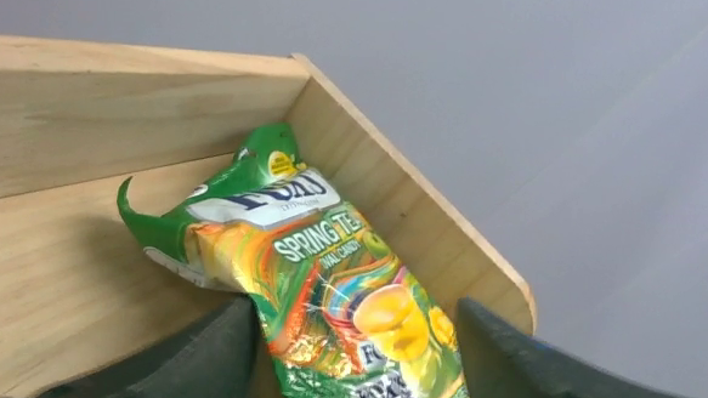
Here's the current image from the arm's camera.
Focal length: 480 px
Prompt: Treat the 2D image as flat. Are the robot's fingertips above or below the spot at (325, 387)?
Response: Above.

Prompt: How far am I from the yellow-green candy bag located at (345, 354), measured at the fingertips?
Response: ~1.9 cm.

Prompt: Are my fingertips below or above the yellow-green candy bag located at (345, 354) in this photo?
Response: Above.

